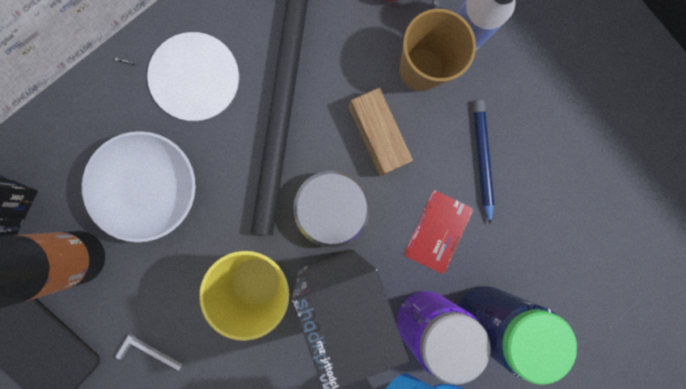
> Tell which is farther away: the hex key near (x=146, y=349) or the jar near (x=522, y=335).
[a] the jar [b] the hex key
[b]
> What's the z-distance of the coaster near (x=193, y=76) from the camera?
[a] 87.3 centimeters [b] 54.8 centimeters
[b]
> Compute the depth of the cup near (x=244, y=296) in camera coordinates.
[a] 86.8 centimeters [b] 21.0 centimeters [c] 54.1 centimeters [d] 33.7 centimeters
[c]
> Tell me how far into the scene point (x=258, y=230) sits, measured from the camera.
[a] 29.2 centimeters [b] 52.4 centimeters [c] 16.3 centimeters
[b]
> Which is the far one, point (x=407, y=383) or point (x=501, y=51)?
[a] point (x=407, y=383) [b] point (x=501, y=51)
[b]
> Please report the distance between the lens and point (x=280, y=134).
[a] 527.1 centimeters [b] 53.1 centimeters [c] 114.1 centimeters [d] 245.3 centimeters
[b]
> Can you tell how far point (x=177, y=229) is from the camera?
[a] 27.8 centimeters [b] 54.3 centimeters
[b]
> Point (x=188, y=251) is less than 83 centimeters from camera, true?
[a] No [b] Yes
[b]
